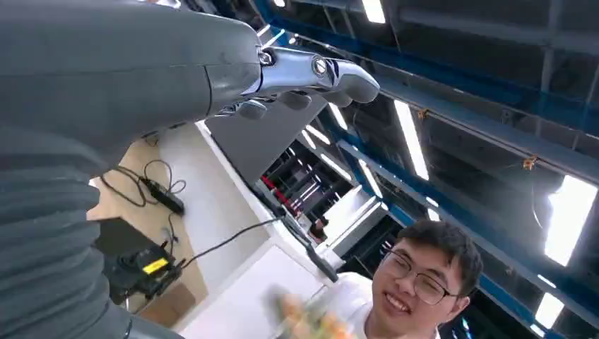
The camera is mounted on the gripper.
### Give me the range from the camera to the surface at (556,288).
Maybe 344 centimetres.

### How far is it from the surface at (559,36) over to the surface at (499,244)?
Looks like 298 centimetres.

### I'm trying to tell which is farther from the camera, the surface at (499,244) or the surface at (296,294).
The surface at (499,244) sits farther back.

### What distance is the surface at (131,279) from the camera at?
It's 42 centimetres away.

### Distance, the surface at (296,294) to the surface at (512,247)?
It comes to 428 centimetres.

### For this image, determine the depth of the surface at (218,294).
Depth: 47 centimetres.

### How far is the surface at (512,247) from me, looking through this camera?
381 centimetres.

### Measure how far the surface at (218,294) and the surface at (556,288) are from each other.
About 441 centimetres, straight-line.

